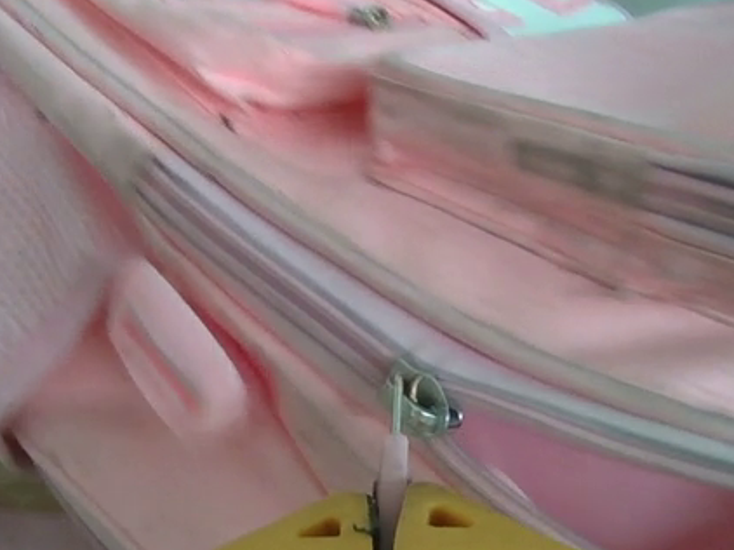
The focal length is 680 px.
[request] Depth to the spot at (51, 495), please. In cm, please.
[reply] Close to 19.4 cm.
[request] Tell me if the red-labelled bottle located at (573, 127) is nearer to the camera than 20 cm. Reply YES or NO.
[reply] I can't find the red-labelled bottle in this picture.
